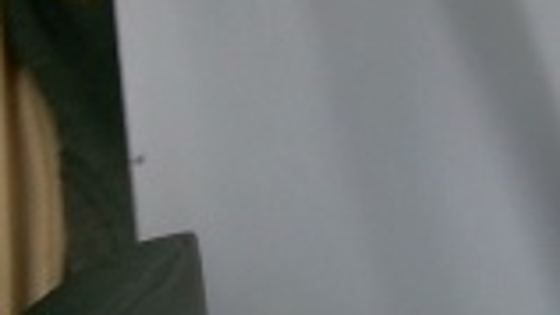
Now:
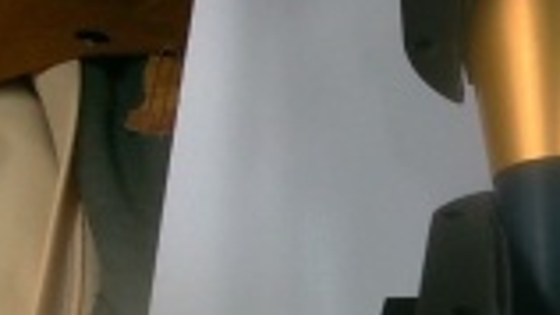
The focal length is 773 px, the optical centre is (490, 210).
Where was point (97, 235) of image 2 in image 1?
[47, 95]
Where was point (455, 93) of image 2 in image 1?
moved
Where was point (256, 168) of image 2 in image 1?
out of view
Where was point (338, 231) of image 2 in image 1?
[285, 2]
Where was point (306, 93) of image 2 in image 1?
out of view
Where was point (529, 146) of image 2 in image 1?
moved
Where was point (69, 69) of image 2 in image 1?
out of view
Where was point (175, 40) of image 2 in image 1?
out of view
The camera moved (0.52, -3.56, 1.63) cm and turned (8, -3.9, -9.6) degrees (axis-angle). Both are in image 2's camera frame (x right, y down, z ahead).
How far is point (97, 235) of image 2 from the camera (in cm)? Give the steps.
Match in image 1: (47, 95)
Lens distortion: small
With the camera's turn undone = (47, 95) rotated by (-8, 3.9, 9.6) degrees = (136, 141)
Parallax in y = 141 − 235 = -94 px
Pixels from centre = 141 − 210 = -69 px
Depth = (focal length × move down − pixels from centre × move ahead) ÷ parallax = (773 × (-3.56) − (-69) × 1.63) ÷ (-94) = (-2751.88 − (-112.47)) ÷ (-94) = -2639.41 ÷ (-94) = 28.1 cm
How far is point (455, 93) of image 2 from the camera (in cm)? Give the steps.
Match in image 1: it moved, so can't triangulate
Estimated depth ≈ 11.5 cm
